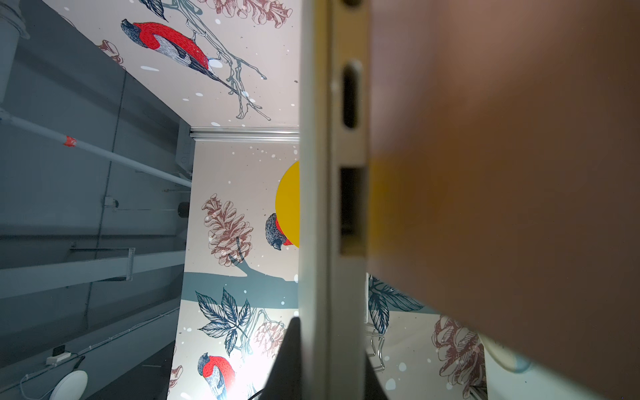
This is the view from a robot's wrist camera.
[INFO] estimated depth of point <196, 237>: 78.1 centimeters.
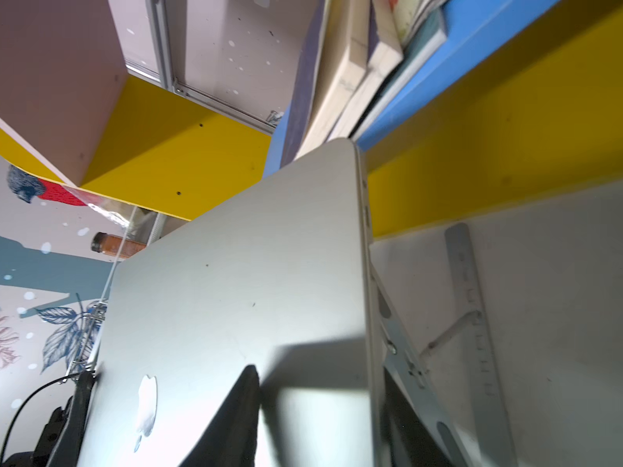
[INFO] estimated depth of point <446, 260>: 25.0 centimeters.
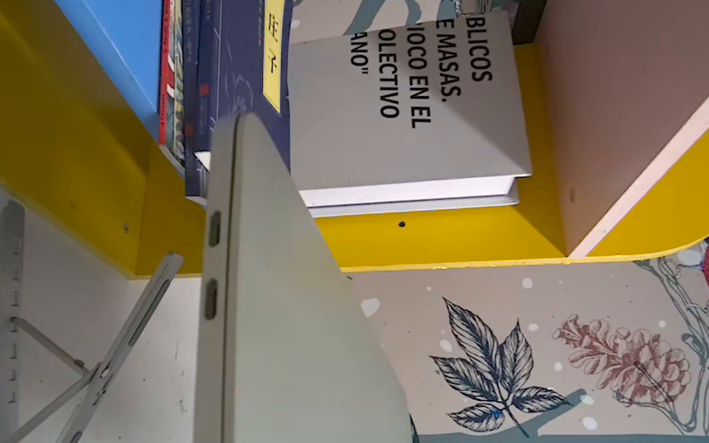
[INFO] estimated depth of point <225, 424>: 7.6 centimeters.
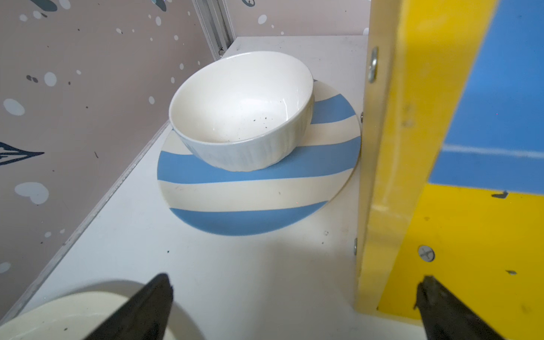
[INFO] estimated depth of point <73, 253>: 23.3 centimeters.
